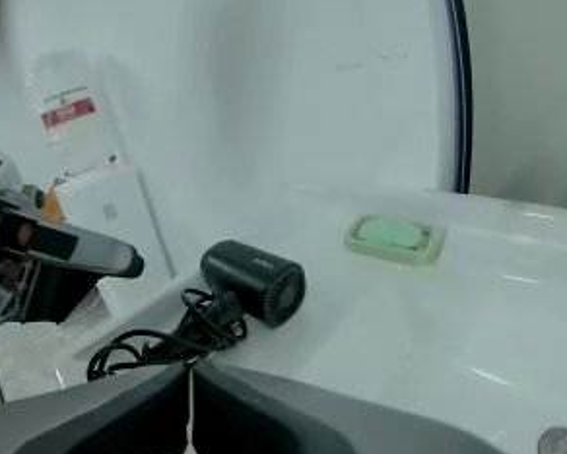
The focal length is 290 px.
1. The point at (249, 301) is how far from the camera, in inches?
I'd say 12.6 inches.
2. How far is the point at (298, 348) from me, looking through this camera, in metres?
The point at (298, 348) sits about 0.307 metres away.
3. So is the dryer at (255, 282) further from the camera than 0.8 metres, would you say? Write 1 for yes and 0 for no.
0
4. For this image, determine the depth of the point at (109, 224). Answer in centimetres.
It's about 93.2 centimetres away.
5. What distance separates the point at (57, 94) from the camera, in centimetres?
The depth is 72.3 centimetres.
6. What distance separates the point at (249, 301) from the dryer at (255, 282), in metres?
I get 0.026 metres.
